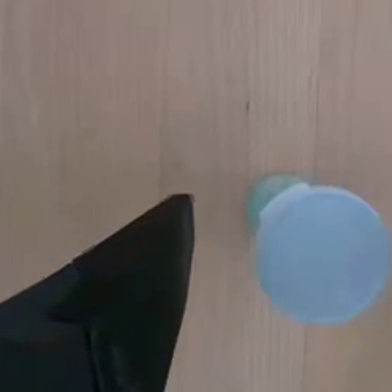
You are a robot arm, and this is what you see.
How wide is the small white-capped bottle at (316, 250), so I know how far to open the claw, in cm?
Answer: 2.6
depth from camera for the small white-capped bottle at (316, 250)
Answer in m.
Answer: 0.098
